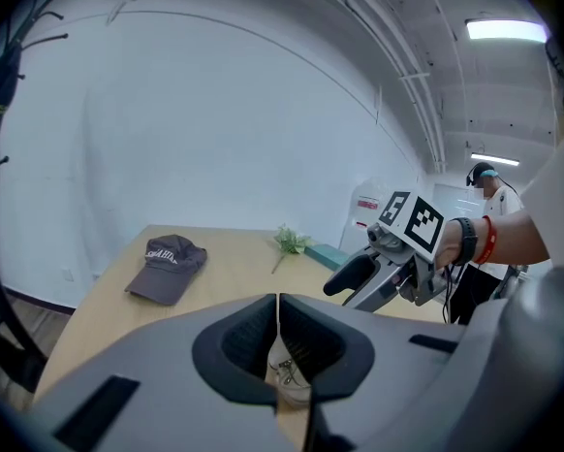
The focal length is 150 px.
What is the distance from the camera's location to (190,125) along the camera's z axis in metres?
0.668

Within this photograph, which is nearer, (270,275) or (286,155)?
(270,275)

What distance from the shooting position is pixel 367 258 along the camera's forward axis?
21.4 cm

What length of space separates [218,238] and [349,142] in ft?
5.209

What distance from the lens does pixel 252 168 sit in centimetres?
94.1

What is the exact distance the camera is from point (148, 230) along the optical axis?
23.76 inches

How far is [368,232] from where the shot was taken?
0.214 meters

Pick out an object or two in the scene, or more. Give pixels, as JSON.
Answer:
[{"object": "person", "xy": [491, 200]}]

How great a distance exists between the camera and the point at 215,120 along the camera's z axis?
0.731 metres

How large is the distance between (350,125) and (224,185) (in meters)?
1.476

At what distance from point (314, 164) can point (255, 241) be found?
0.860 m

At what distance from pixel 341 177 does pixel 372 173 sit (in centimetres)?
72.0

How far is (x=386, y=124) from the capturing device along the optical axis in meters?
1.742

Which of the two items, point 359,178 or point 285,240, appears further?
point 359,178

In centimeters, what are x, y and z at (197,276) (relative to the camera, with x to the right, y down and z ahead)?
(-24.7, 15.0, 38.1)

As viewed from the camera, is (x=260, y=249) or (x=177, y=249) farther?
(x=260, y=249)

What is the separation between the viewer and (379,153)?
5.790 feet

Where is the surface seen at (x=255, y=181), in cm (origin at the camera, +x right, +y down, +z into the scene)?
(-18.4, -30.6, 97.9)
